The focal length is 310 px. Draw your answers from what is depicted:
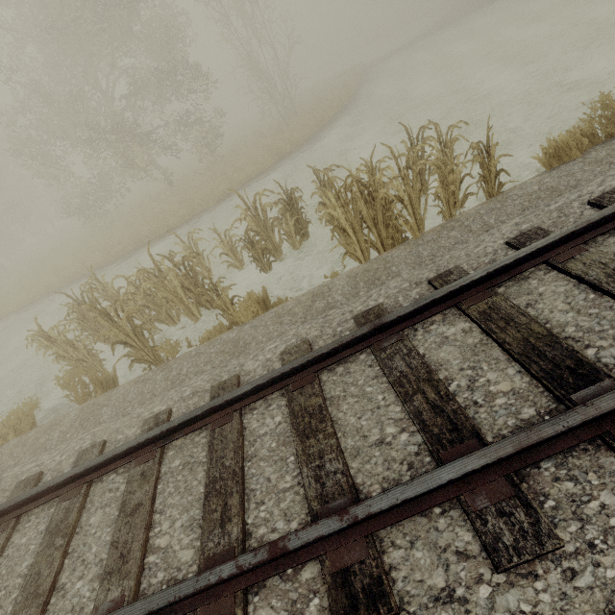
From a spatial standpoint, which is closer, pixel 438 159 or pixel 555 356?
pixel 555 356

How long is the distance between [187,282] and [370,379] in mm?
5050

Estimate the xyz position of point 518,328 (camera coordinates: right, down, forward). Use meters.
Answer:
(1.86, 0.18, 2.71)

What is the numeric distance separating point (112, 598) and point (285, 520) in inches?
60.7

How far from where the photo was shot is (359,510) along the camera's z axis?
6.67 feet

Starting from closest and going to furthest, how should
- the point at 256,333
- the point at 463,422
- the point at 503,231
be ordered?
the point at 463,422 < the point at 503,231 < the point at 256,333

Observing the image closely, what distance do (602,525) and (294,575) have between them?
1.88 metres

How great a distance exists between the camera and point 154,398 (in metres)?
4.54

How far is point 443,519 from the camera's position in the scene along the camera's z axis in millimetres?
2006

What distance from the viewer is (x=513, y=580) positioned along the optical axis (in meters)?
1.69

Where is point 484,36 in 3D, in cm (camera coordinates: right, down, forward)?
(1105, -1687, 1917)

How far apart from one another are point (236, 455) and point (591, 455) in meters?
2.72

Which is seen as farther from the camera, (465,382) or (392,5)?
(392,5)

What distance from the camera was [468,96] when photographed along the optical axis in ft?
37.7

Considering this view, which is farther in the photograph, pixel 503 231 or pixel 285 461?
pixel 503 231

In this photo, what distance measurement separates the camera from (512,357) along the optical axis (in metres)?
2.58

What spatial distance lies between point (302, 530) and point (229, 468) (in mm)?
1071

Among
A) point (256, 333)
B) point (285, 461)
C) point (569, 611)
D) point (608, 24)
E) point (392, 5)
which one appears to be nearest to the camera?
point (569, 611)

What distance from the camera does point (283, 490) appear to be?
2584 millimetres

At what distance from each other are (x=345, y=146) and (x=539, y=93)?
680 cm

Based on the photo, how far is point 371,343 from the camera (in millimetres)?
3271

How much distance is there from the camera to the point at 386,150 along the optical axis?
1084 cm

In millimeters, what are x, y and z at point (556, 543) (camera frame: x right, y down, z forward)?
(1366, 1292, 1685)
